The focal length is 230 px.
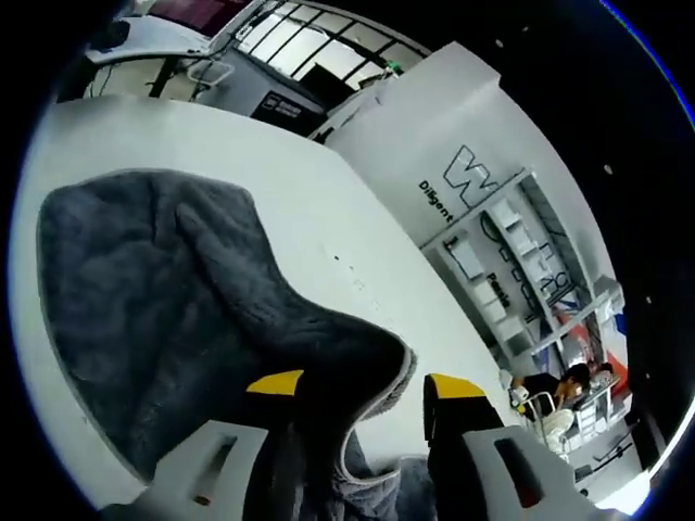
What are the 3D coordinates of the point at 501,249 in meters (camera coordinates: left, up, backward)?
(-1.592, 0.248, -2.263)

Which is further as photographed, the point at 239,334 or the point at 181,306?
the point at 239,334

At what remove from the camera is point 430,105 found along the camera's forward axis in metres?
2.015

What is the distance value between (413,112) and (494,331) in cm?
256.0

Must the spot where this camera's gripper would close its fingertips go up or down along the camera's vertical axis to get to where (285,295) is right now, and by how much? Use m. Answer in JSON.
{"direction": "up", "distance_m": 0.031}

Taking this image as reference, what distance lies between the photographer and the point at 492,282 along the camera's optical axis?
94.00 inches

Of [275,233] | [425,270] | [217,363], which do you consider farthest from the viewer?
[425,270]

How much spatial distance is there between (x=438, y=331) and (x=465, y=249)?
6.004 feet

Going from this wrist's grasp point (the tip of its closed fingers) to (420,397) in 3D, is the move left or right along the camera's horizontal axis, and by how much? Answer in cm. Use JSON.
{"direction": "right", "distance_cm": 8.6}

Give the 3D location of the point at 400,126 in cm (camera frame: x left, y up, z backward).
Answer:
(-44.3, 163.4, -220.5)

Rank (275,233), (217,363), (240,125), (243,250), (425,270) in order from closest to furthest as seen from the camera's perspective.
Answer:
(217,363) < (243,250) < (275,233) < (240,125) < (425,270)

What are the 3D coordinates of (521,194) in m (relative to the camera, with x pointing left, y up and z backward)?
(-1.787, 0.847, -2.000)

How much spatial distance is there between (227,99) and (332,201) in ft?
7.168

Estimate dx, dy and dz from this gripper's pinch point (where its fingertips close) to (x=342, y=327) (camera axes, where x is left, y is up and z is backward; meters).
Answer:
(0.025, 0.014, -0.037)

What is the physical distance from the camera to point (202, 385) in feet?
0.383

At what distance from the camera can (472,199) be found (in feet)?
7.409

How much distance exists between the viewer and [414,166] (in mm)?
2380

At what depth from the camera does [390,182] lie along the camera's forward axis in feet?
8.288

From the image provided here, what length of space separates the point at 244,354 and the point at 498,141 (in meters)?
2.882

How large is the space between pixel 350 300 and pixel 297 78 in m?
4.422

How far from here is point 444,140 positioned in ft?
7.117

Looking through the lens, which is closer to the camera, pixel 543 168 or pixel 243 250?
pixel 243 250

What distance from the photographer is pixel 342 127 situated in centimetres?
236.1

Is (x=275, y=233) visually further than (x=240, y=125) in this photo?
No

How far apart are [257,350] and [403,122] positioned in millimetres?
2724

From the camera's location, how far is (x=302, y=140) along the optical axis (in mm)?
682

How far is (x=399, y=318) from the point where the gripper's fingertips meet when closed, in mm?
313
